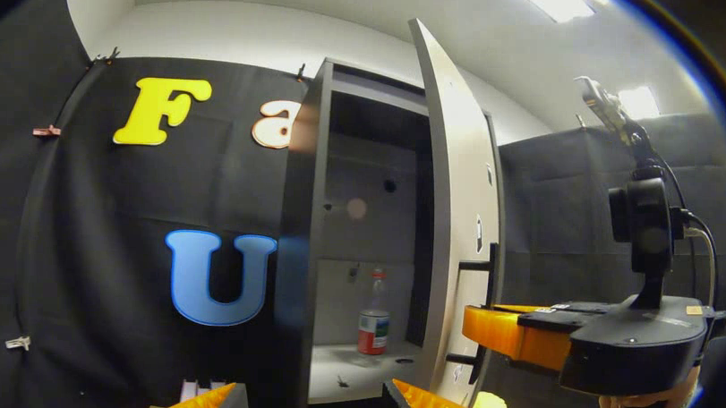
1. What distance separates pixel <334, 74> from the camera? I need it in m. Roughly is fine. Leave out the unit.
0.50
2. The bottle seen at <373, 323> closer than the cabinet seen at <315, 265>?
no
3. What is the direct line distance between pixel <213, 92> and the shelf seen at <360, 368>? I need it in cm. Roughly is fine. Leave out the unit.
103
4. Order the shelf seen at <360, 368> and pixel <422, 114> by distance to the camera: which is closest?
shelf seen at <360, 368>
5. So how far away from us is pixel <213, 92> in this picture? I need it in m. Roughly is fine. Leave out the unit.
0.83
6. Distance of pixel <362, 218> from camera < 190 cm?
yes
